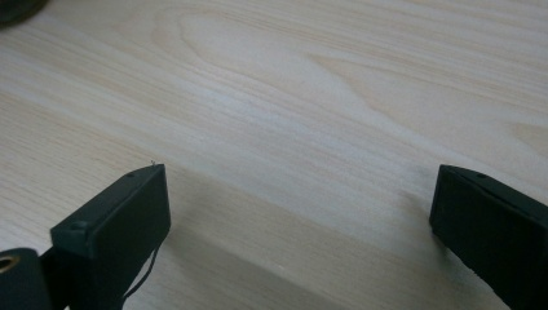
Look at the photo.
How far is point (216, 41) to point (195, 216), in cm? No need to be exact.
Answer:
approx. 8 centimeters
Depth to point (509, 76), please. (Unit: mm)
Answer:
approx. 121 millimeters
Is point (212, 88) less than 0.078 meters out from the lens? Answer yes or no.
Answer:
no
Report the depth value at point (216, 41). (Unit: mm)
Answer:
approx. 136 millimeters
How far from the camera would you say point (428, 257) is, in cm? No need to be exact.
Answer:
approx. 9 centimeters
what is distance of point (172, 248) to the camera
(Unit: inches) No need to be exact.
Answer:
approx. 4 inches
